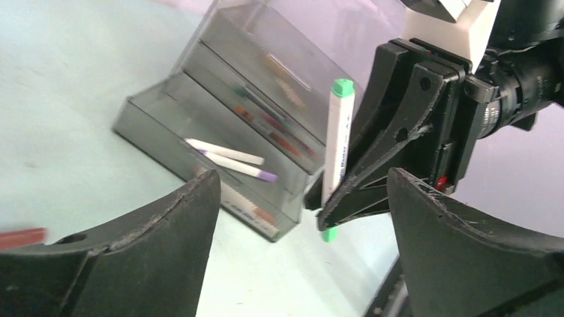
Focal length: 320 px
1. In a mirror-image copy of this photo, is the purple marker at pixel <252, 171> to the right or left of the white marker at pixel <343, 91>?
Right
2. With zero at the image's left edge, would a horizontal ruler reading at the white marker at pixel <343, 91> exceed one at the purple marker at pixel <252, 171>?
Yes
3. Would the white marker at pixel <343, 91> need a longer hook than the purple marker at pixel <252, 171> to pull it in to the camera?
No
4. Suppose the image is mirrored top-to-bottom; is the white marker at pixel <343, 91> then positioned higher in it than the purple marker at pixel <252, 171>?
No
